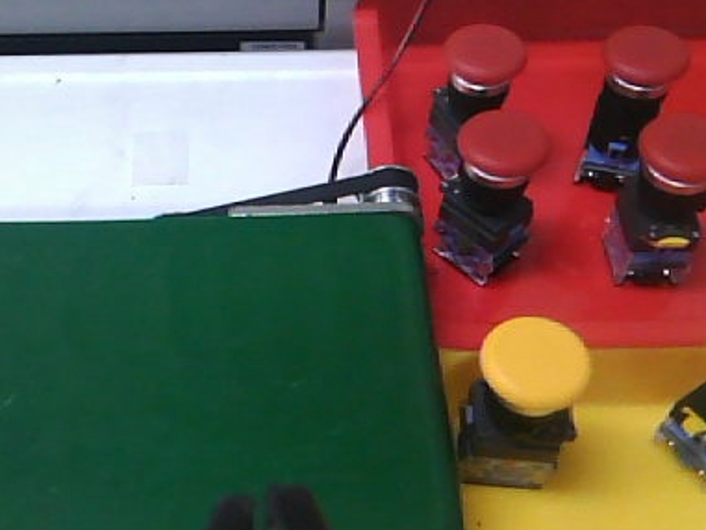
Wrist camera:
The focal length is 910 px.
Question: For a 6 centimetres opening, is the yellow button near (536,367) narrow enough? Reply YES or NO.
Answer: YES

